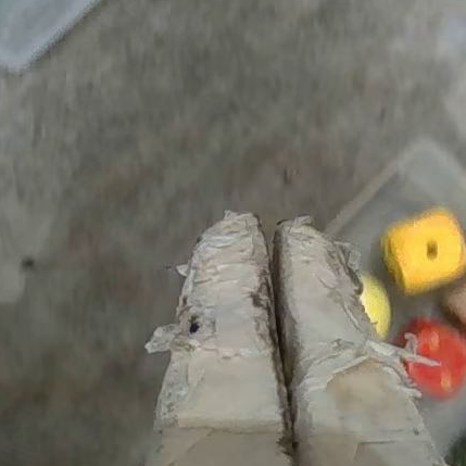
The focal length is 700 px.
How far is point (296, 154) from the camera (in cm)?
55.5
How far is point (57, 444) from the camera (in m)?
0.580
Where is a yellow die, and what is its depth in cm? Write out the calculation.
Pixel: (425, 242)
Endpoints: (388, 266), (463, 237)
Size in pixels = √((463 − 388)² + (266 − 237)²) = 80 px
Physical size ≈ 5.7 cm
Distance = focal length × physical size ÷ size in pixels = 700 × 5.7 ÷ 80 = 49.9 cm
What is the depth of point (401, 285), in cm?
52.2
